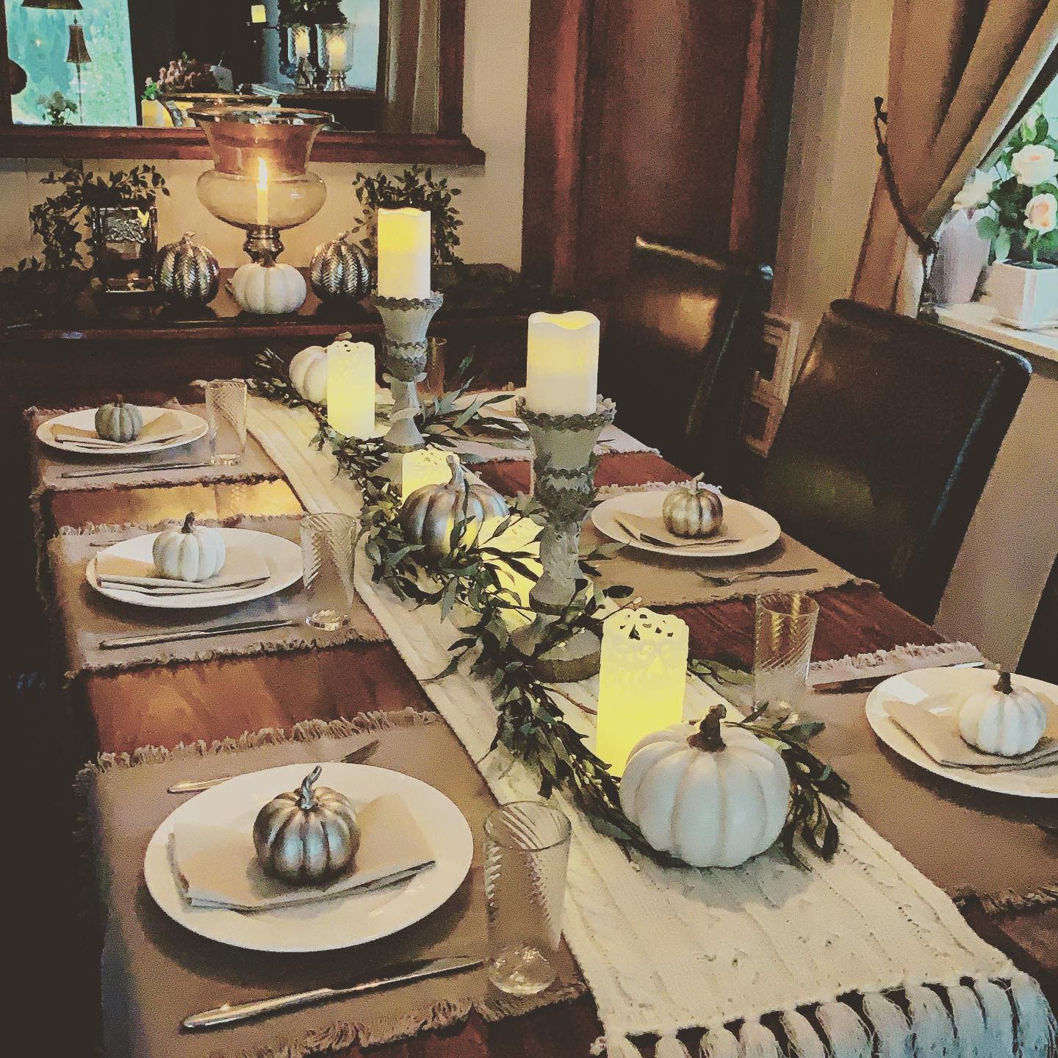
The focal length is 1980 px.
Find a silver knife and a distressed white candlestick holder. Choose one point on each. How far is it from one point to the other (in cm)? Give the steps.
Silver knife: at (329, 993), depth ~ 152.2 cm
Distressed white candlestick holder: at (560, 533), depth ~ 204.9 cm
Gap across the image ~ 40.0 cm
Depth gap = 204.9 - 152.2 = 52.7 cm
Total distance = sqrt(gap across the image**2 + depth gap**2) = sqrt(40.0**2 + 52.7**2) = 66.2 cm
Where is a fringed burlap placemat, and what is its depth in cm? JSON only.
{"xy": [131, 620], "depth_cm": 214.7}
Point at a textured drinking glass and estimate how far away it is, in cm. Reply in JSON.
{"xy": [524, 894], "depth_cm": 151.5}
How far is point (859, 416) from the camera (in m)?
2.705
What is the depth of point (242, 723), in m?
1.921
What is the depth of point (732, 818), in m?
1.647
